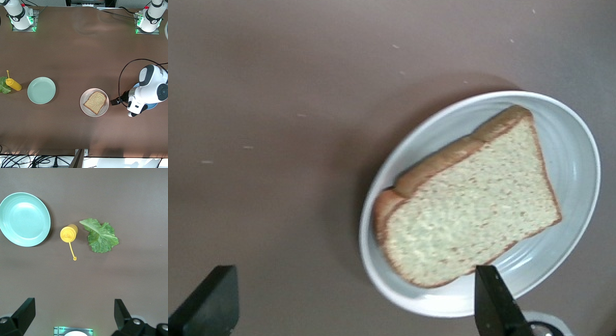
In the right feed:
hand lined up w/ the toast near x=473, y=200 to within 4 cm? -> no
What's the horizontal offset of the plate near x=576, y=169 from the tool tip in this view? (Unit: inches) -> Maybe 6.7 in right.
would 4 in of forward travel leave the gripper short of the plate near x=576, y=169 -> yes
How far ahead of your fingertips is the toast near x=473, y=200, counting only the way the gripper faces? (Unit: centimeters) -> That'd be 14.3 cm.
